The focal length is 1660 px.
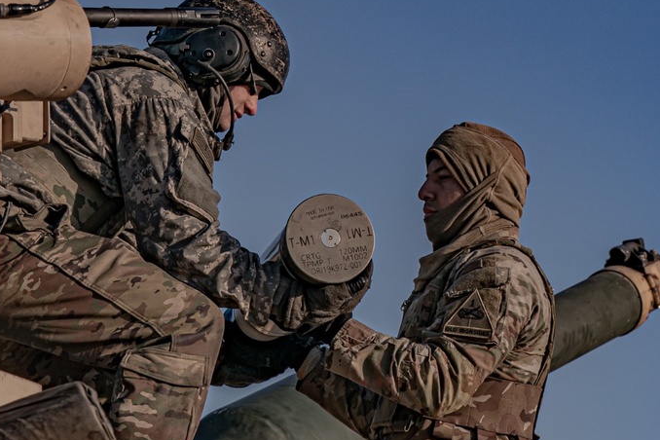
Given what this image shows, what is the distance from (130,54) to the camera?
7.84m

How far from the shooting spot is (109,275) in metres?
7.37

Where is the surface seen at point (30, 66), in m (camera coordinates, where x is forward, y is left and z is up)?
(5.99, 1.08, 0.55)

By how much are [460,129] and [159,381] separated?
2081 millimetres

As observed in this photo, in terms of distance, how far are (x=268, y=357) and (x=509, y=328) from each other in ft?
3.91

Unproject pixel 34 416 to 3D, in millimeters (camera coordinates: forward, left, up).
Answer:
(5181, 920, -611)

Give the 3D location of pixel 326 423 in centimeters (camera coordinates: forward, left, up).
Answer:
(949, 2, -116)

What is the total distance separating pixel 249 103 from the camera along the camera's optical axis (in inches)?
335

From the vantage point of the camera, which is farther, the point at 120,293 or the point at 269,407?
the point at 269,407

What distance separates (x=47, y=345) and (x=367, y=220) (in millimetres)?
1551

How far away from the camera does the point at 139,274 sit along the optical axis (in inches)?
292

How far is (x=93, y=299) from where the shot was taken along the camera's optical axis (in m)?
7.30

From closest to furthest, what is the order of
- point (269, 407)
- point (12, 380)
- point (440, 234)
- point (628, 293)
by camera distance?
point (12, 380) → point (440, 234) → point (269, 407) → point (628, 293)

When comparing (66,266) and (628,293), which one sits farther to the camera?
(628,293)

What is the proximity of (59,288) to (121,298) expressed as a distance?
0.89 ft

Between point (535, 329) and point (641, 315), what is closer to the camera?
point (535, 329)

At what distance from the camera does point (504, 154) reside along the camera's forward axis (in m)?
8.11

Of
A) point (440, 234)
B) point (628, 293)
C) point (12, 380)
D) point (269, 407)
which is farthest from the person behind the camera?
point (628, 293)

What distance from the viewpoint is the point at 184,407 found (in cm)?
723

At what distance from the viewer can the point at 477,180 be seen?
26.3 feet

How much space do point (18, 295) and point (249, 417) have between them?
2362 millimetres

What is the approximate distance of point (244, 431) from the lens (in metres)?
9.14

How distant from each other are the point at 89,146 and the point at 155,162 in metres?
0.34
